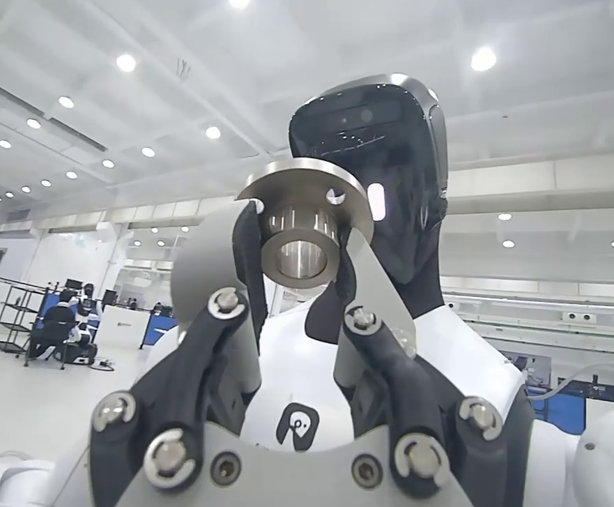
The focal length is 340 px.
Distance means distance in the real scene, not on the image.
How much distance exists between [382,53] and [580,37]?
5.731ft

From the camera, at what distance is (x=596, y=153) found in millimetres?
3862

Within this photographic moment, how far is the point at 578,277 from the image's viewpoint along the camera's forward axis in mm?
5144

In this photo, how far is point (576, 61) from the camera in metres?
2.945

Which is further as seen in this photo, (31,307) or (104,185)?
(104,185)

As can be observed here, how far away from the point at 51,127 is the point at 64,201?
74.84 inches

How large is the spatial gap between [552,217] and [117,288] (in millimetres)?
7358

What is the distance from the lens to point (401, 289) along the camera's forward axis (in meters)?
0.359

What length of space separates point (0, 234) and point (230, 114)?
5.416 metres

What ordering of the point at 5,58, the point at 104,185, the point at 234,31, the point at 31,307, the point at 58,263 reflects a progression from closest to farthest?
the point at 234,31 → the point at 5,58 → the point at 31,307 → the point at 58,263 → the point at 104,185

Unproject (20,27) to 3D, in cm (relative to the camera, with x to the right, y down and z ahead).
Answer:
(-335.2, -263.3, 342.0)

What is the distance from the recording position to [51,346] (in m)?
4.442

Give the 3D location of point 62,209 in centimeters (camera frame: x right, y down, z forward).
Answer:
(-503.1, -89.3, 649.3)

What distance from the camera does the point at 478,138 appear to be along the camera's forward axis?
156.75 inches

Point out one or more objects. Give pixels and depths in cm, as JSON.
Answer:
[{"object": "silver flanged bushing", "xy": [300, 227], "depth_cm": 12.5}]

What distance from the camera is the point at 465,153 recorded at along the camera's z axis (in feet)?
13.847

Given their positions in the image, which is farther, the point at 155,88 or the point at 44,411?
the point at 155,88

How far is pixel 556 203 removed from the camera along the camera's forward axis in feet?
13.860
